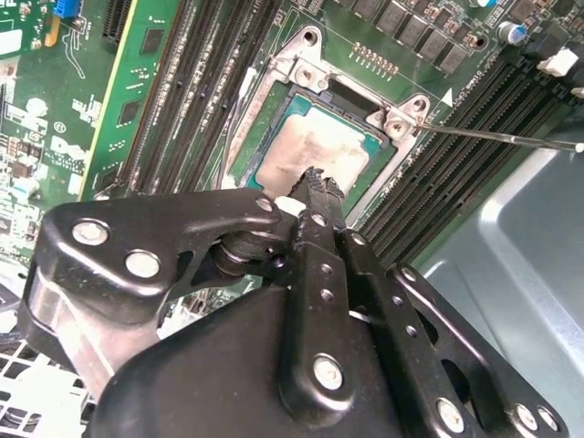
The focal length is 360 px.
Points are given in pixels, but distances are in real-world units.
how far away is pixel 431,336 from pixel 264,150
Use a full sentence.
In the real scene, pixel 264,150 and pixel 431,336 are separated by 10.5 centimetres, point to point.
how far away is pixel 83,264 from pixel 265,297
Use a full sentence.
In the real scene, pixel 265,297 and pixel 83,264 are separated by 3.7 centimetres, point to point.
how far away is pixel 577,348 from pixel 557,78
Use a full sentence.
In the real scene, pixel 557,78 and pixel 577,348 are separated by 10.3 centimetres, point to point.
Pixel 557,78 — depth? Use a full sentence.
Pixel 557,78 has a depth from the camera of 14.2 centimetres.
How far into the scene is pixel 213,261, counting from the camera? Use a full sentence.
The depth of pixel 213,261 is 10.8 centimetres.
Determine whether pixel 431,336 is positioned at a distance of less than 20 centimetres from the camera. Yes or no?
yes
